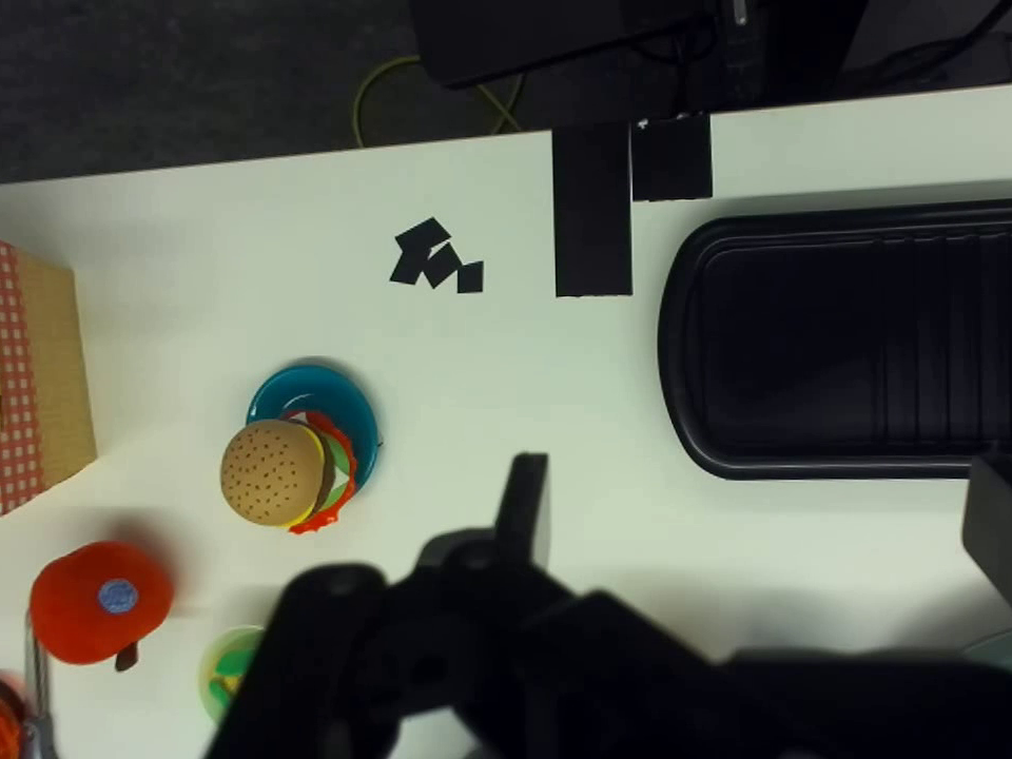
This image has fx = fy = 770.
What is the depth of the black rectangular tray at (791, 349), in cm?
42.9
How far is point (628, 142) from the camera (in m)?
0.471
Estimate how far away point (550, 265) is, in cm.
48.8
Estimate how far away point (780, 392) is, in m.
0.464
